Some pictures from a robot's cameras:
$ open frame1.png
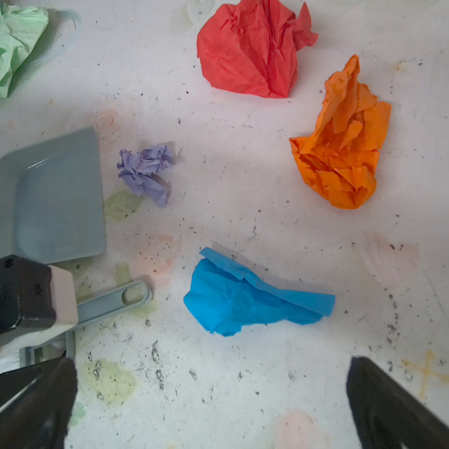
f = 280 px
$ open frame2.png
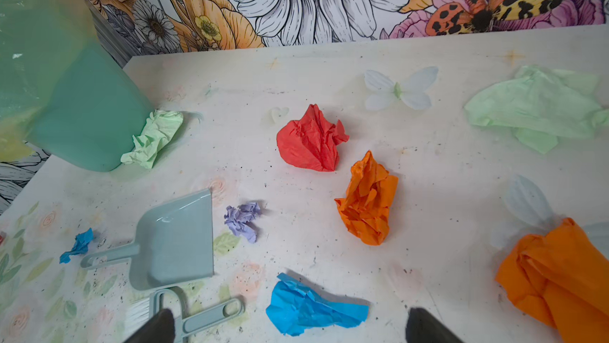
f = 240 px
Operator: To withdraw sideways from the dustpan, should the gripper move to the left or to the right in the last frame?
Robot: right
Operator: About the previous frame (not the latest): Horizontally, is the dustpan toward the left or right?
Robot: left
